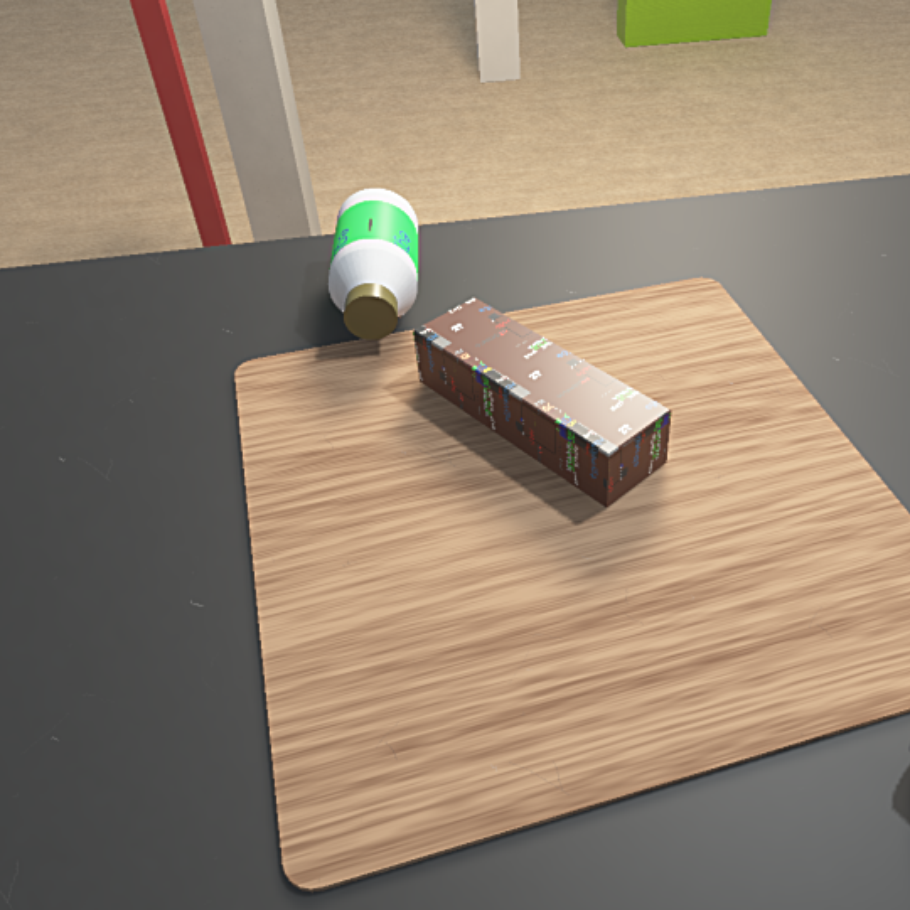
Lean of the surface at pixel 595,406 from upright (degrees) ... 90
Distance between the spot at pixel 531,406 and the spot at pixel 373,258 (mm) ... 150
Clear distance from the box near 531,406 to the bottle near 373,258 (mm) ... 28
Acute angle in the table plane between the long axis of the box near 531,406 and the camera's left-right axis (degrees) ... 49
